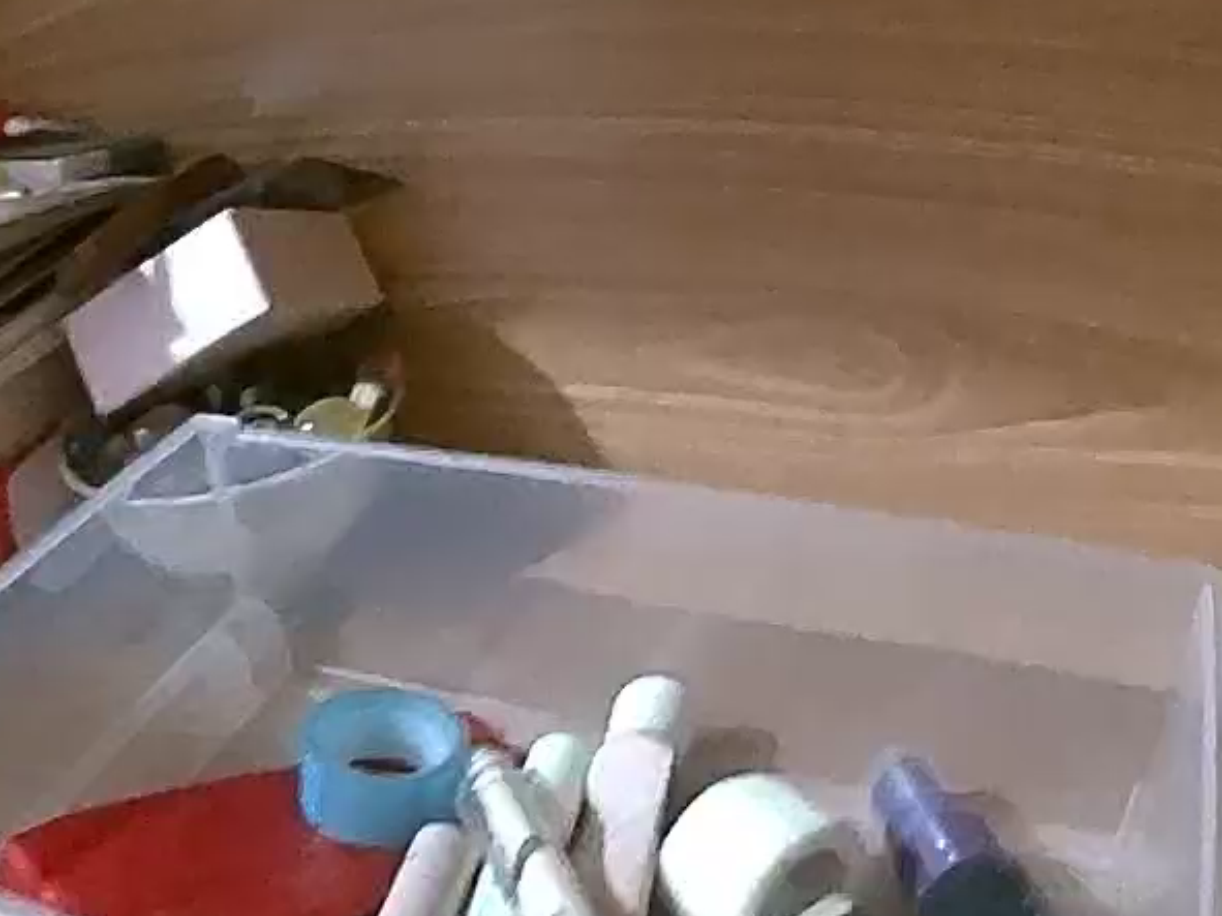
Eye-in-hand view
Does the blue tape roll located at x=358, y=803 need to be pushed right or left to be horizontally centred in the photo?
right

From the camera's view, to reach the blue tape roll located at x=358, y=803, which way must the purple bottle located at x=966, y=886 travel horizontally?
left

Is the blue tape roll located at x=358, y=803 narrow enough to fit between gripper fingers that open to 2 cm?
no

